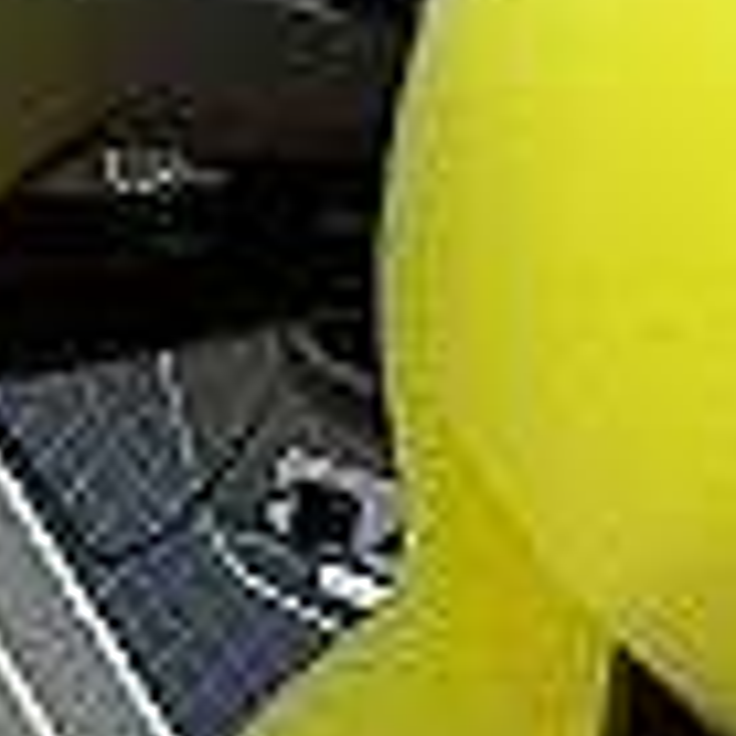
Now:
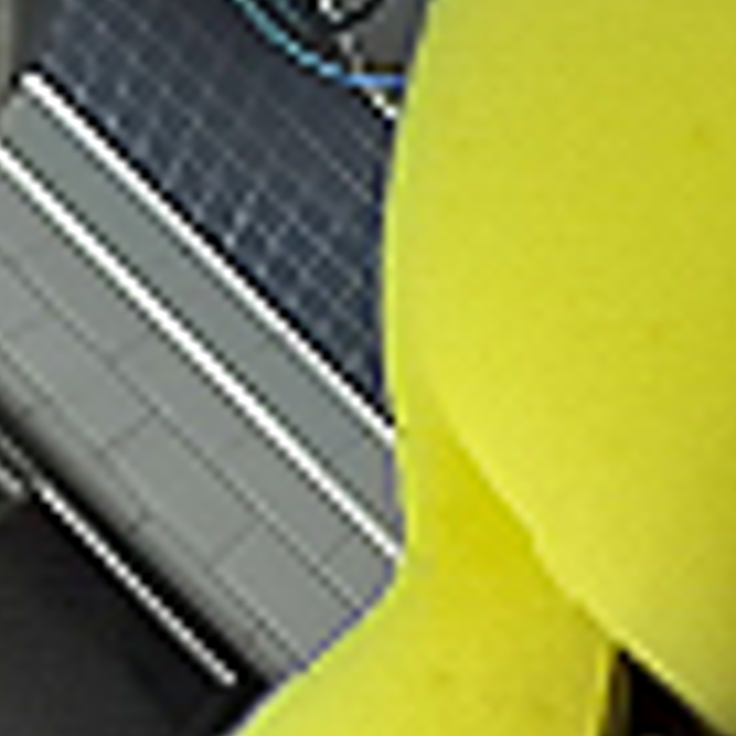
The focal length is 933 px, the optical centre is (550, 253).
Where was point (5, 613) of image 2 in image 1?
out of view
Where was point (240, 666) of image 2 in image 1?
out of view
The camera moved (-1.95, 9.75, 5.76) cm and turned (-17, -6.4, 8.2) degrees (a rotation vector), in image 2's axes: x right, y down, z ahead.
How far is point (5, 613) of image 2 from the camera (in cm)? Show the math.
Same point in image 1: out of view, so can't triangulate
Depth by eye ≈ 81.0 cm
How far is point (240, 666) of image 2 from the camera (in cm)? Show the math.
Same point in image 1: out of view, so can't triangulate
Depth by eye ≈ 85.4 cm
